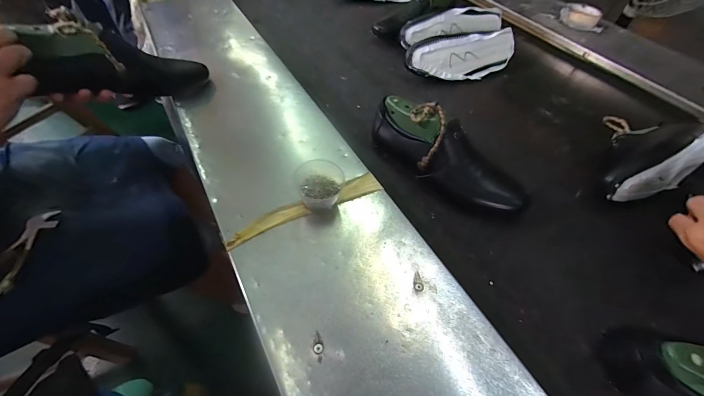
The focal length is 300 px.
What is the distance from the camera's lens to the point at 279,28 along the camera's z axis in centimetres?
84.0

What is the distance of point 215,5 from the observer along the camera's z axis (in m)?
0.843

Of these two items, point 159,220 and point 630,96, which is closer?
point 159,220

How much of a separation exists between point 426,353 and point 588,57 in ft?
2.855

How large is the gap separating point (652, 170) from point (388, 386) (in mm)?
506

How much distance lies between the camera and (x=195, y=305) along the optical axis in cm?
100.9

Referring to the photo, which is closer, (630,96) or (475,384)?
(475,384)

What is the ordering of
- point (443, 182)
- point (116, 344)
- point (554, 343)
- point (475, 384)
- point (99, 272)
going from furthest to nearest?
point (116, 344) > point (99, 272) > point (443, 182) > point (554, 343) > point (475, 384)

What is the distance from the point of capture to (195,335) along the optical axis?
3.226 ft

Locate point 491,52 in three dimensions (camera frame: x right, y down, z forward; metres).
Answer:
(0.330, -0.344, 0.715)

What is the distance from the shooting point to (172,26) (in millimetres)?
757

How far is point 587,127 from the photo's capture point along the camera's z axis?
621mm

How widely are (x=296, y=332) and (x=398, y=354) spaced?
10.9cm

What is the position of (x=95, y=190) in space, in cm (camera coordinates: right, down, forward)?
(-54.8, -1.7, 64.6)

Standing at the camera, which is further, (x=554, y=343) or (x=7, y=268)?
(x=7, y=268)

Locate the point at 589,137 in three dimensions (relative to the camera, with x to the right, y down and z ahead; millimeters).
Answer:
(471, -119, 599)

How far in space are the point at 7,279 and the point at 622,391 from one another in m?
0.847

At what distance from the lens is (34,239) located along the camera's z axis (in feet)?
1.722

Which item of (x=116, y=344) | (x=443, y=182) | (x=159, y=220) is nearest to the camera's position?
(x=443, y=182)

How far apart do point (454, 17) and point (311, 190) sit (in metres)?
0.636

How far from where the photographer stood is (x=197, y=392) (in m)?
0.640

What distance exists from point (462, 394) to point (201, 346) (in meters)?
0.953

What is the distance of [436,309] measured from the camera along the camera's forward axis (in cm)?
34.0
